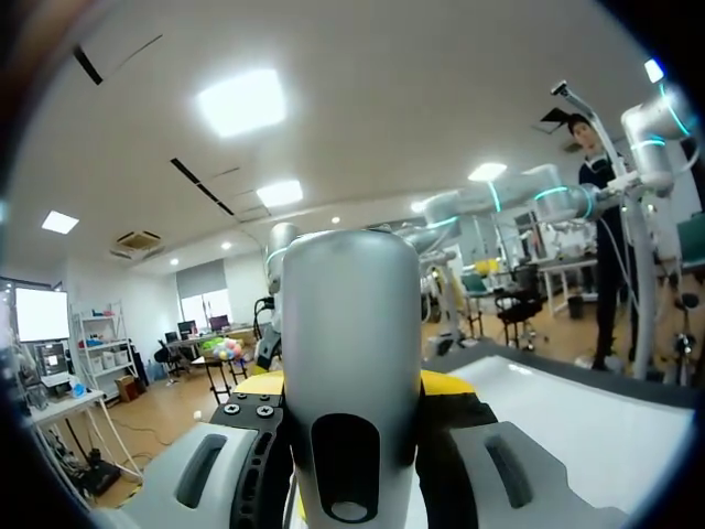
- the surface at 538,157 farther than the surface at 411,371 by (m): 2.97
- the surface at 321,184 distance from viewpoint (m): 3.17
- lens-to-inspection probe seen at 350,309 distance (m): 0.07
